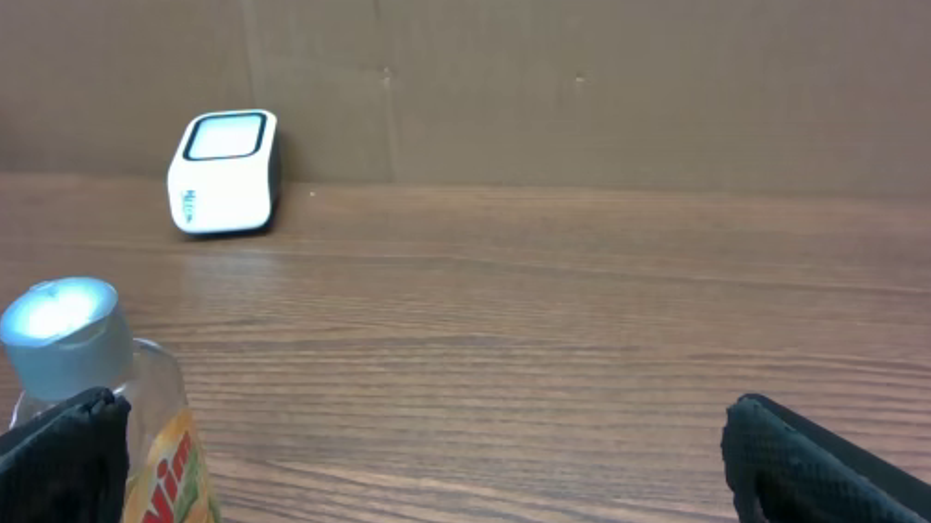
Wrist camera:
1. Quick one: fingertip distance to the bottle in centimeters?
12.8 cm
